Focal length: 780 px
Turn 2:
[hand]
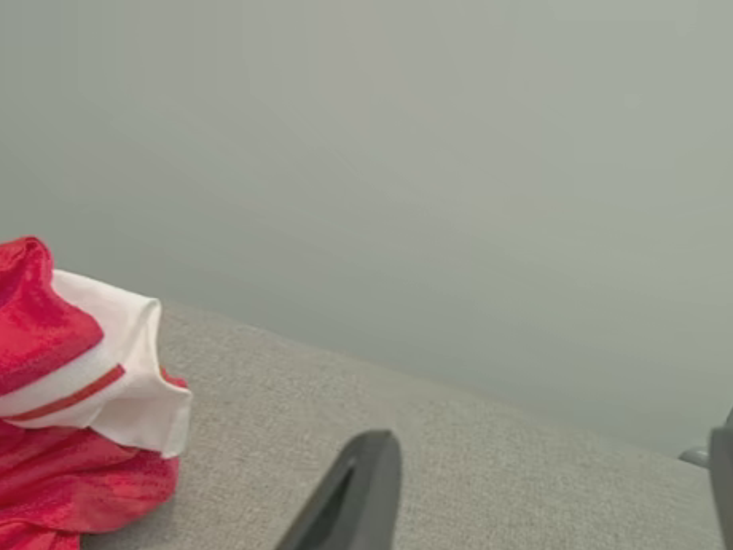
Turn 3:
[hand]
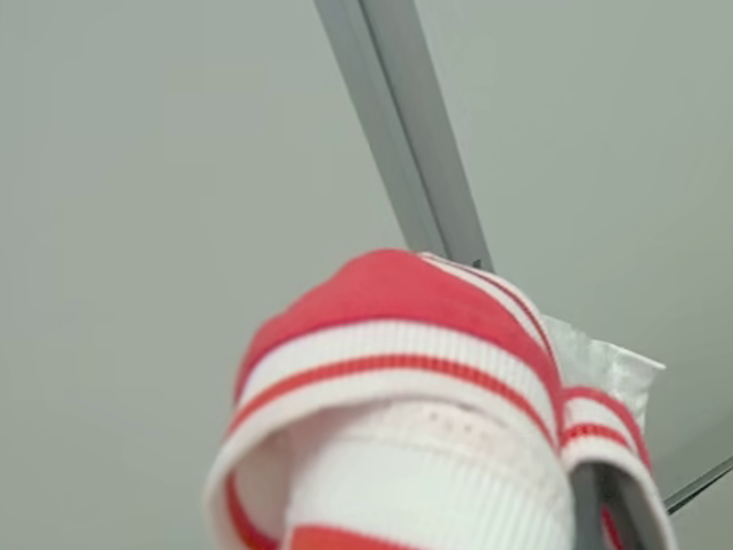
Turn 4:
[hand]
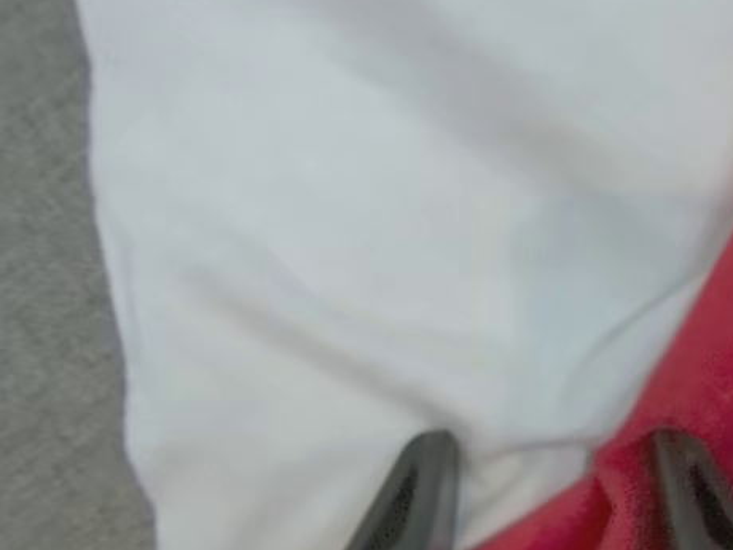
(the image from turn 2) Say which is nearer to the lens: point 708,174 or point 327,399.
Point 327,399
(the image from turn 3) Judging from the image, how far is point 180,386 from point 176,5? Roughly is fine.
254 mm
